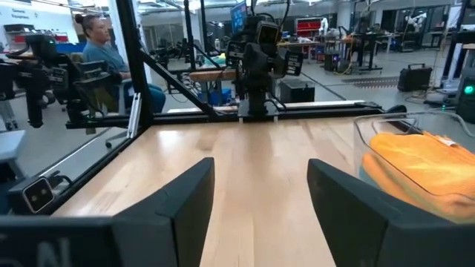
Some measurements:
[INFO] the cloth located at (x=421, y=166) left/right of gripper: right
[INFO] tool tip to the cloth located at (x=421, y=166) along axis: 6.3 inches
